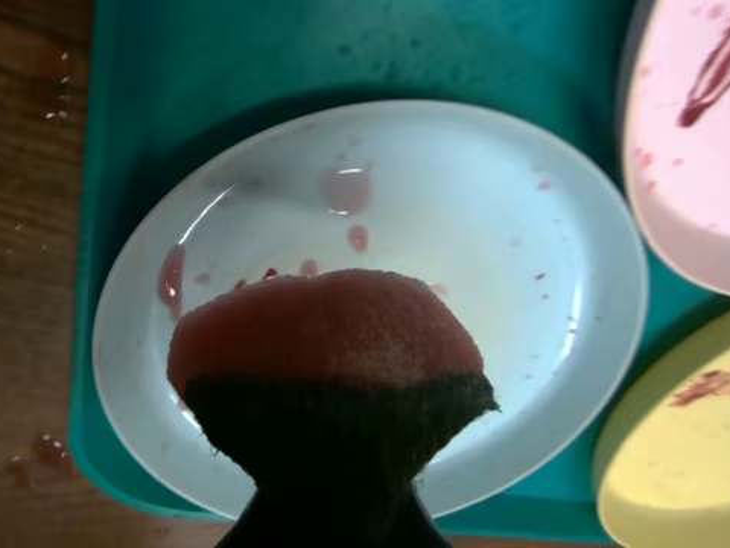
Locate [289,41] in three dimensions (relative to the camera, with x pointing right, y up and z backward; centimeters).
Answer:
(-2.0, 6.0, -12.7)

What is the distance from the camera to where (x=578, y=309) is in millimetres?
189

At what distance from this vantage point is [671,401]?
0.236 metres

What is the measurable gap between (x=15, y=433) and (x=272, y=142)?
6.25 inches

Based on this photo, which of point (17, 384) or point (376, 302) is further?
point (17, 384)

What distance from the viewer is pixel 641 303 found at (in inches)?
6.72

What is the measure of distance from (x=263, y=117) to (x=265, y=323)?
80 millimetres

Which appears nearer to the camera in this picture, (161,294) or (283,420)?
(283,420)

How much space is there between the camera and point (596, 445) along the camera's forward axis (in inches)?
9.32

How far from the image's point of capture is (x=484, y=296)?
0.181 metres

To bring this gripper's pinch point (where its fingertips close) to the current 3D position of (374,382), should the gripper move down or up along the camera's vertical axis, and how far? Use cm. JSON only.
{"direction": "up", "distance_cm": 1.8}

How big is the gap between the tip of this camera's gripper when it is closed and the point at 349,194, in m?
0.081

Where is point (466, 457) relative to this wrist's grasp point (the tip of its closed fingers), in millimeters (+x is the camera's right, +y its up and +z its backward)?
(52, -49, -131)

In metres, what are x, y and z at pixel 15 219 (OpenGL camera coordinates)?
(-0.106, 0.016, -0.142)

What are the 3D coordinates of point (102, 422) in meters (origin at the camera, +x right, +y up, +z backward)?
(-0.096, -0.054, -0.173)

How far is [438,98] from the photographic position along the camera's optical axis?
0.467ft

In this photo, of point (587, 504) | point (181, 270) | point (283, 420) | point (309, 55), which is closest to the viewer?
point (283, 420)

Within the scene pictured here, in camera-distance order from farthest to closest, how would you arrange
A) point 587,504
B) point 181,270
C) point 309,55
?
point 587,504, point 181,270, point 309,55

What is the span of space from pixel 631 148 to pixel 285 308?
0.385ft

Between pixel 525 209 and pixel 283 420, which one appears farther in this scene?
pixel 525 209

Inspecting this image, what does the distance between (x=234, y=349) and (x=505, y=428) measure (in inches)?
6.87

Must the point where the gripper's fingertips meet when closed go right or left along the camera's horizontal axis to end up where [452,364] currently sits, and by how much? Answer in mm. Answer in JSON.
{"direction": "right", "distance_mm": 21}

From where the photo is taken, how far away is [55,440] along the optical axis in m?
0.191

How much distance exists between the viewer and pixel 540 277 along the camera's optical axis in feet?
0.593

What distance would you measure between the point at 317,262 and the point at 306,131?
0.148 feet

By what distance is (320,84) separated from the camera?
0.135 m

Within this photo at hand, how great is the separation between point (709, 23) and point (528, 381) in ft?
0.440
